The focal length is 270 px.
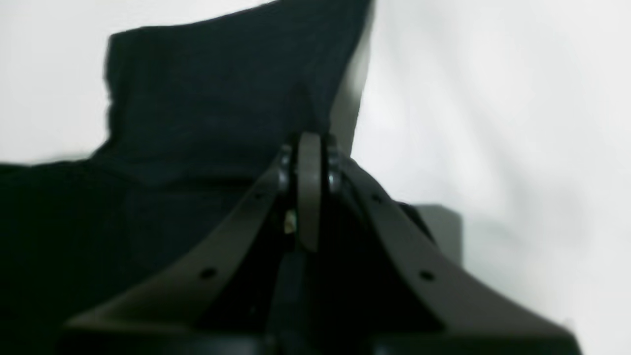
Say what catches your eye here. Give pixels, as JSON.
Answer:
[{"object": "black cloth", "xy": [222, 84]}]

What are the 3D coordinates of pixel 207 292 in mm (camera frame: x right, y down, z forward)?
(-21, 22, 52)

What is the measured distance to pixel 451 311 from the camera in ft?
0.16

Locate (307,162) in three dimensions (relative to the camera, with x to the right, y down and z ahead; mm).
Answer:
(-3, -5, 98)

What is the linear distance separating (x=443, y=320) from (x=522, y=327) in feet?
0.04

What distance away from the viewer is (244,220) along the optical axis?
76 mm

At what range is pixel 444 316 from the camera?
0.05 m

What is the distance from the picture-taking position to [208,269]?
0.06 m

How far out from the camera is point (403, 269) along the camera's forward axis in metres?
0.06

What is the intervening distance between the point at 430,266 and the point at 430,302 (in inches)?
0.43

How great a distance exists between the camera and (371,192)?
0.284 ft

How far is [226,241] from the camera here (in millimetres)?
68

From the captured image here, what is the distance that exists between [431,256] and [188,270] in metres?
0.06

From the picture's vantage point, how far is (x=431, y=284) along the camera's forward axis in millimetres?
55
